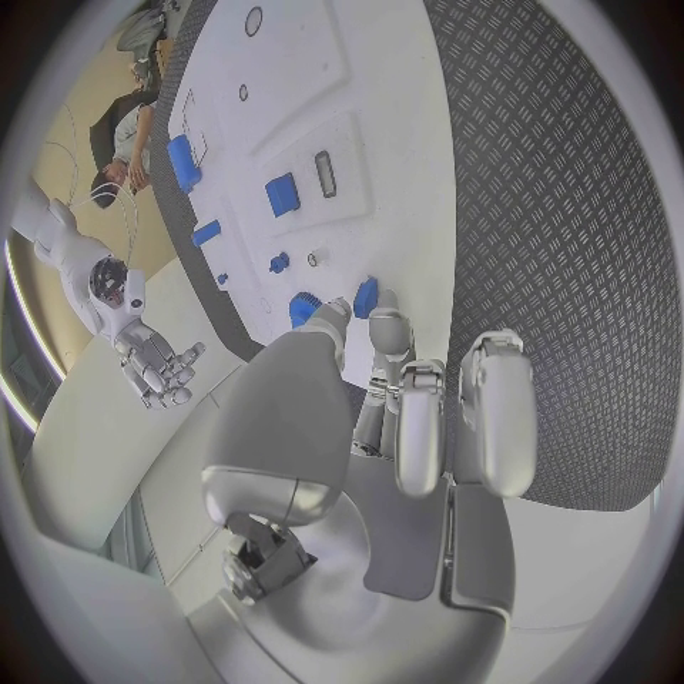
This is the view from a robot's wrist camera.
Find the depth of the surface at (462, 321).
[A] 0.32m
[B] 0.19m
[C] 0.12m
[C]

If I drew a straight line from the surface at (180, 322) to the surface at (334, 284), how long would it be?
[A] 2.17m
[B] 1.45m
[B]

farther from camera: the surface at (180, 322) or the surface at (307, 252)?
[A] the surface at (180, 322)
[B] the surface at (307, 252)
[A]

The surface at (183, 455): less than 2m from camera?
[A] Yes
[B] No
[A]

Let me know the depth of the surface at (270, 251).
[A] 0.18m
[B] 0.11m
[A]

